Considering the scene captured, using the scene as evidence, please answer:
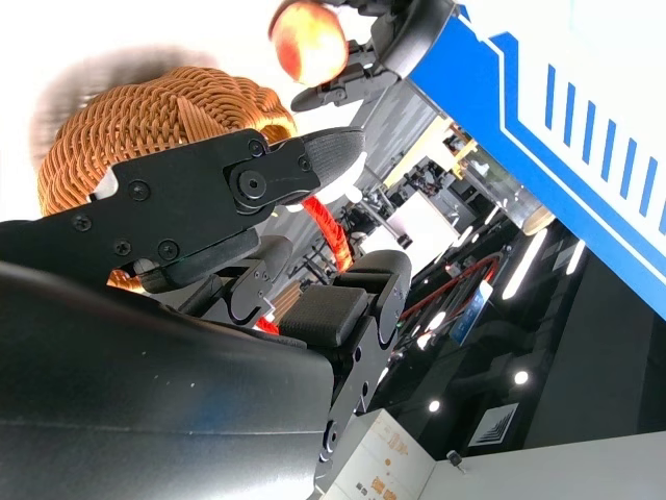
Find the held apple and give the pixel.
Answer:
[308,40]

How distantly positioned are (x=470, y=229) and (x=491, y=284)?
1.398 m

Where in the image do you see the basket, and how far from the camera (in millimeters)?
(135, 115), 227 millimeters

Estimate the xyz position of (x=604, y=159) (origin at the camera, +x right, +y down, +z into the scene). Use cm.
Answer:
(69.8, -24.2, 105.6)

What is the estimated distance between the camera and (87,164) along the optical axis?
225 mm

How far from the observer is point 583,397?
2.725m

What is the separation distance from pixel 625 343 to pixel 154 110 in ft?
11.273

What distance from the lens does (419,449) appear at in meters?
3.176

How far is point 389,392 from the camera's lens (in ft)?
14.810

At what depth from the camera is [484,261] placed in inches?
199.90

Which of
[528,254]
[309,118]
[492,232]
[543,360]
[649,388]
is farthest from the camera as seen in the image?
[492,232]

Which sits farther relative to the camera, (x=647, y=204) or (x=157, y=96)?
(x=647, y=204)

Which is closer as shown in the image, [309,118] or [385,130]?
[309,118]

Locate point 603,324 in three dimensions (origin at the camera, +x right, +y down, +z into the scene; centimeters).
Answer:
(204.8, 54.7, 311.4)

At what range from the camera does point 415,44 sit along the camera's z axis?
0.363 metres

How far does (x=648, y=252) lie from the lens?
1.097 metres

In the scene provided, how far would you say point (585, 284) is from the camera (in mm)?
3602

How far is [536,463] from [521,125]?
218.8 centimetres

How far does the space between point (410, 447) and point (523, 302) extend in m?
1.903
